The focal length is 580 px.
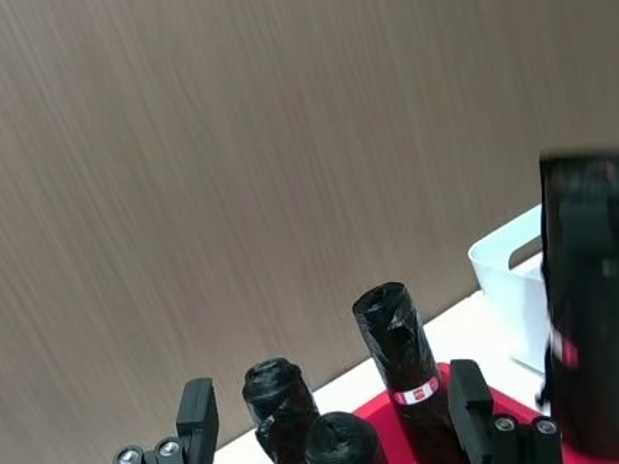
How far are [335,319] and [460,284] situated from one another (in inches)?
6.77

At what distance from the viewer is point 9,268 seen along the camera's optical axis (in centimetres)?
47.4

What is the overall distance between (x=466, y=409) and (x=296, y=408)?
22.4 centimetres

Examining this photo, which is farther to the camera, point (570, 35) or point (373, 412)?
point (570, 35)

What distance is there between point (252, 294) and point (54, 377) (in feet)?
0.629

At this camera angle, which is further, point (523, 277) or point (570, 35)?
point (570, 35)

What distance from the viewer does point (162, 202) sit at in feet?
1.707

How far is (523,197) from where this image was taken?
714 mm

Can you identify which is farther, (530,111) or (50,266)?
(530,111)

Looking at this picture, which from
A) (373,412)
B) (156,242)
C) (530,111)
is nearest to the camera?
(373,412)

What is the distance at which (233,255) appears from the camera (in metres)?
0.559

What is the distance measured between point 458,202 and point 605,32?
309mm

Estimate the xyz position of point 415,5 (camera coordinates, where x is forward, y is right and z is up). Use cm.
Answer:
(59.9, 11.4, 24.3)

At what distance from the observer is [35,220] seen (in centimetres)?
47.6

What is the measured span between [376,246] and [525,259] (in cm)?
21.2

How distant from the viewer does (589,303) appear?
0.812 feet

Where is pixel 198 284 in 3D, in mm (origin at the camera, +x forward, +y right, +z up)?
(549, -105, -49)

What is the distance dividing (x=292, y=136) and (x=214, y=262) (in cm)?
14.5

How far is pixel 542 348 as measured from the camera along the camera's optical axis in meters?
0.506

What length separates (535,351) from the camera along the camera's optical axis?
52.1 cm

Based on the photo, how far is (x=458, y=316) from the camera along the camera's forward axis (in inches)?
26.40

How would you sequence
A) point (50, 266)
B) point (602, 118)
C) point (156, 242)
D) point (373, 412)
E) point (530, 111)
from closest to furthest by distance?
point (373, 412) → point (50, 266) → point (156, 242) → point (530, 111) → point (602, 118)

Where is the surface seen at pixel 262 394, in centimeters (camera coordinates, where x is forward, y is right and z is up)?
(37.2, -3.0, -10.4)
